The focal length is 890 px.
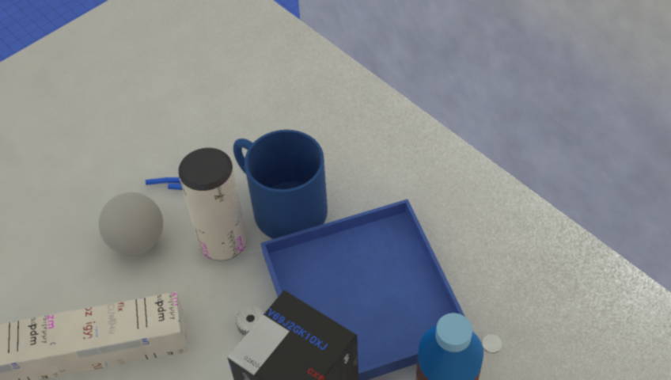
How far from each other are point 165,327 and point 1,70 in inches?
18.85

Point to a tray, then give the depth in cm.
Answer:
(368, 281), 93.2 cm

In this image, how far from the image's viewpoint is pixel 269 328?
0.673m

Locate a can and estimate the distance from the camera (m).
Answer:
[214, 203], 0.870 m

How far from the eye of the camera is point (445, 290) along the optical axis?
35.96 inches

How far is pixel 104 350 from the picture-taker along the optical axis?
0.859m

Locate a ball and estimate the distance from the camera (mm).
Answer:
[130,223], 916 mm

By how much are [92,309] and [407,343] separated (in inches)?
12.36

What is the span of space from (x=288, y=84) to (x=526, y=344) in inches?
17.36

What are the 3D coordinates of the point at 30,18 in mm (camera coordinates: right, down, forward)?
(-731, -410, 2130)

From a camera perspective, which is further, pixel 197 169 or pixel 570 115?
pixel 570 115

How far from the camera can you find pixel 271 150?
0.961m

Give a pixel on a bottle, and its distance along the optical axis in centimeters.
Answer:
(449, 351), 74.9 centimeters

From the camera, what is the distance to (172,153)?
41.33 inches

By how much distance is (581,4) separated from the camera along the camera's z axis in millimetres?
1029

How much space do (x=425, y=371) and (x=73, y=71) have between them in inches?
24.80

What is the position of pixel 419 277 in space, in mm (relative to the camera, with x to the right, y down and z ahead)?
(88, 92, 933)

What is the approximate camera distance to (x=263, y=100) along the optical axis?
3.592 feet

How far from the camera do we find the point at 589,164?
118.5cm

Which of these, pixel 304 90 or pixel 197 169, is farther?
pixel 304 90
